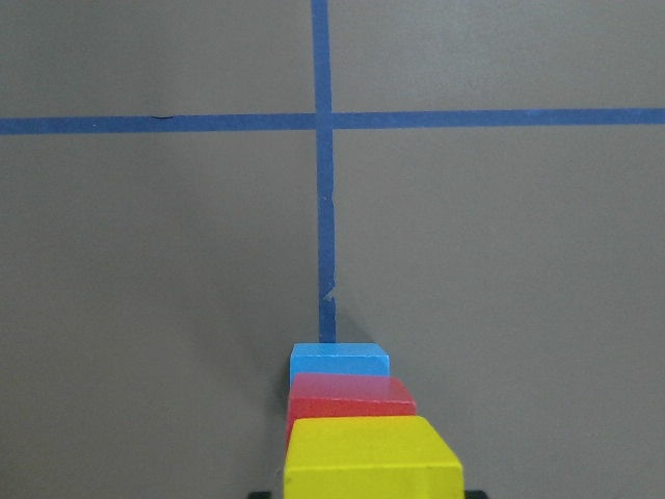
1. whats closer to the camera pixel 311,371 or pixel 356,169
The nearer one is pixel 311,371.
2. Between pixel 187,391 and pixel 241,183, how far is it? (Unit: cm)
They're about 12.4 centimeters apart.
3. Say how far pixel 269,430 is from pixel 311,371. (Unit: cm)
Roughly 7.1 centimeters in a straight line.
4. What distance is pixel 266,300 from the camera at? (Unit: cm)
28.0 centimeters or so.
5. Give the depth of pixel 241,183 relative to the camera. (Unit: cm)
Approximately 28.3 centimeters.
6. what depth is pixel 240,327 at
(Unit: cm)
It's roughly 27.9 centimeters from the lens.
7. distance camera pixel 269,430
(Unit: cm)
Approximately 27.7 centimeters.
